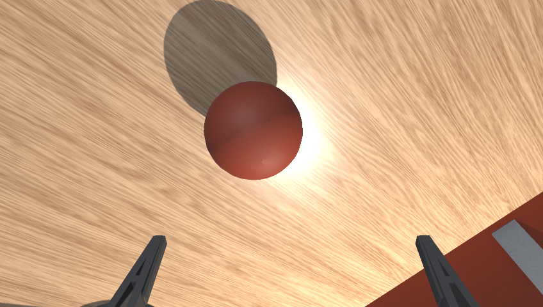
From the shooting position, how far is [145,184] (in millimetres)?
322

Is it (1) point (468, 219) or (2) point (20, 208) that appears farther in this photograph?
(1) point (468, 219)

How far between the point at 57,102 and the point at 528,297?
2.766 meters

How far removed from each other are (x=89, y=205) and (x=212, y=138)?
13.9 centimetres

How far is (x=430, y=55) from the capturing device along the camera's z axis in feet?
1.017

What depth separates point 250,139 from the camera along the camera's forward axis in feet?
0.787

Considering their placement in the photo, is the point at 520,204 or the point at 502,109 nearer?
the point at 502,109

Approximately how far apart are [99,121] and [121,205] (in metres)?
0.083

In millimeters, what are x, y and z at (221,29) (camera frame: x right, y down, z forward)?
(-32, -80, 258)

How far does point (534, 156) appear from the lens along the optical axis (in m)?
0.423

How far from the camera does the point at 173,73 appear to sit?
0.269 metres

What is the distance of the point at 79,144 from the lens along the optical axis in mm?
285

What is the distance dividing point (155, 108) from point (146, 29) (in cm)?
5.7

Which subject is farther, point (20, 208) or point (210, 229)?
point (210, 229)

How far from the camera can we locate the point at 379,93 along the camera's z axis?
12.64 inches

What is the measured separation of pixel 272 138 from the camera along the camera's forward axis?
0.795 feet

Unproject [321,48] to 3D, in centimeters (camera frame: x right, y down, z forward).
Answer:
(3.6, -7.4, 28.4)

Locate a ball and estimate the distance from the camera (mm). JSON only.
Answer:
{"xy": [253, 130], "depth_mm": 239}
